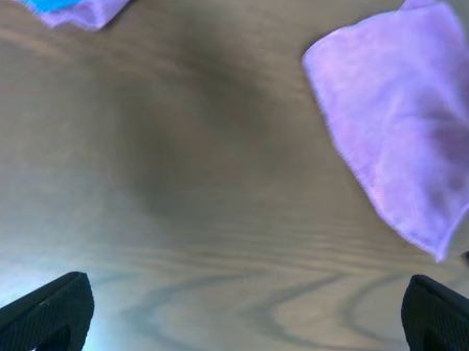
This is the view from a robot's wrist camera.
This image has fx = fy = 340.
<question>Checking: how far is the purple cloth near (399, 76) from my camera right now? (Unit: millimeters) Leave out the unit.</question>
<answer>436</answer>
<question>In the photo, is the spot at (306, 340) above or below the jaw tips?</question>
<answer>below</answer>
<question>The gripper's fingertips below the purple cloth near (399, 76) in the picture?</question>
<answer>yes</answer>
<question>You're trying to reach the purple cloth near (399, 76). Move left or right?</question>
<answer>right</answer>
